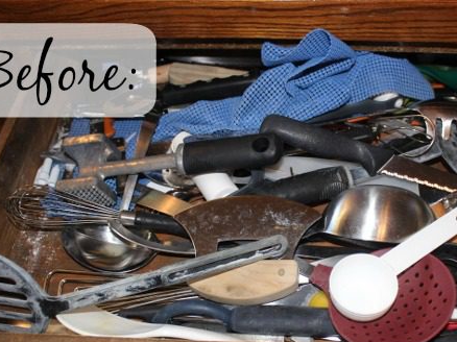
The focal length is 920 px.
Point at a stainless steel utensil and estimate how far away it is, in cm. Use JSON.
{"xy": [178, 160], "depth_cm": 88.8}
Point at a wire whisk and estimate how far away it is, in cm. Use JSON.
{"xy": [77, 213], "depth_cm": 90.8}
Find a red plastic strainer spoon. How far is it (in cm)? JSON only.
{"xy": [406, 310], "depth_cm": 84.0}
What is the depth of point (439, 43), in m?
0.925
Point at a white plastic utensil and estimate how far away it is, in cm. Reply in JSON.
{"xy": [143, 330], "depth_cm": 82.0}
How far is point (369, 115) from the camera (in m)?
0.953
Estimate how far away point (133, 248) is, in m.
0.918
